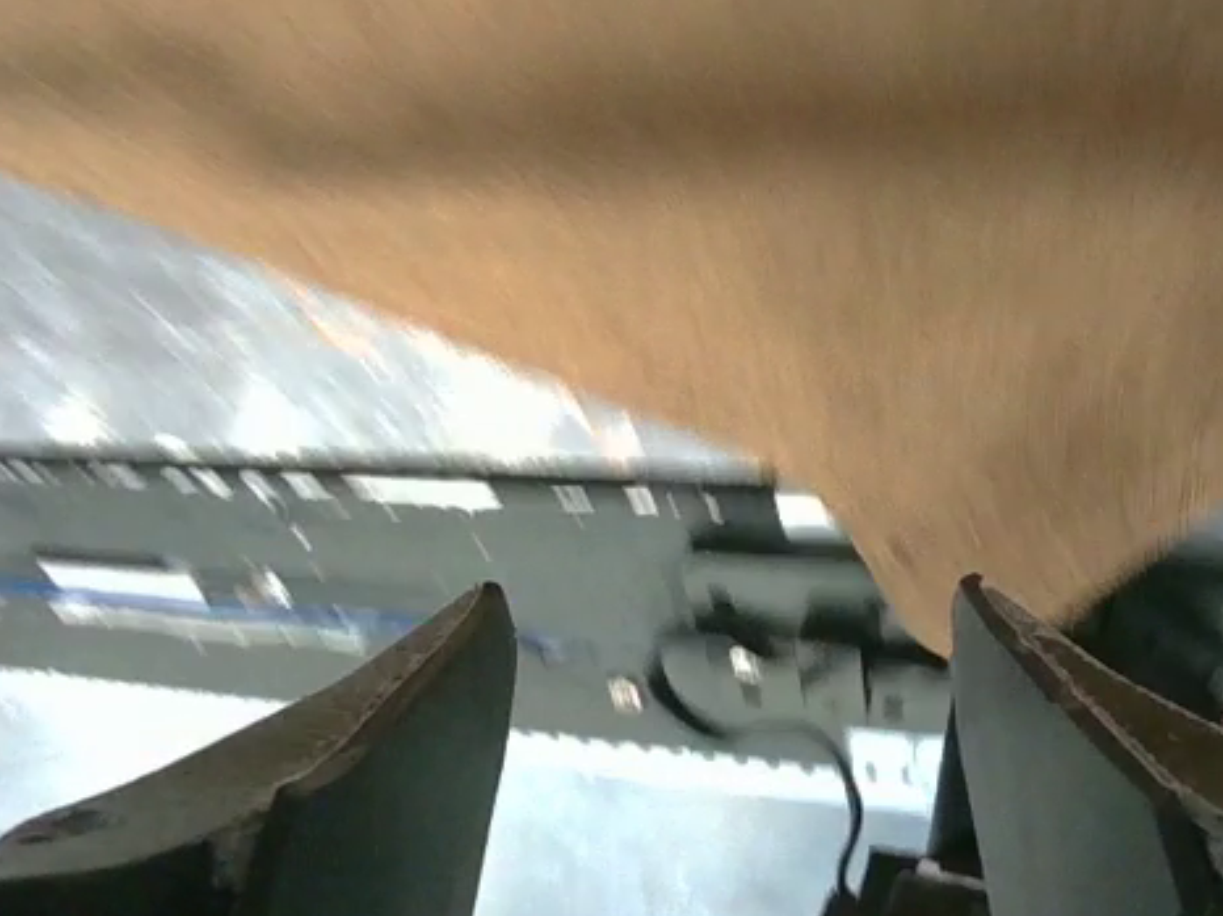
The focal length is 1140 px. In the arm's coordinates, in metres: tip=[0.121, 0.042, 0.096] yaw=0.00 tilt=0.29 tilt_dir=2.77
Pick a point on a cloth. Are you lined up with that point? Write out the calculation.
Cloth: at (967, 164)
Going straight down, the gripper lands at: (868, 228)
Gap right in the picture ≈ 0.016 m
Gap up in the picture ≈ 0.017 m
Picture right, in the arm's axes = (cos(yaw), sin(yaw)) = (cos(0.00), sin(0.00)) = (1.000, 0.000)
Picture up, in the arm's axes = (-sin(yaw), cos(yaw)) = (0.000, 1.000)
Move = gap right × picture right + gap up × picture up = 0.016 × (1.000, 0.000) + 0.017 × (0.000, 1.000) = (0.016, 0.017) m
Target = tip + move = (0.121, 0.042) + (0.016, 0.017) = (0.137, 0.059) m
Length of the move = √(0.016² + 0.017²) = 0.023 m
Lined up (within 0.02 m)? 0.023 ≥ 0.02, so no
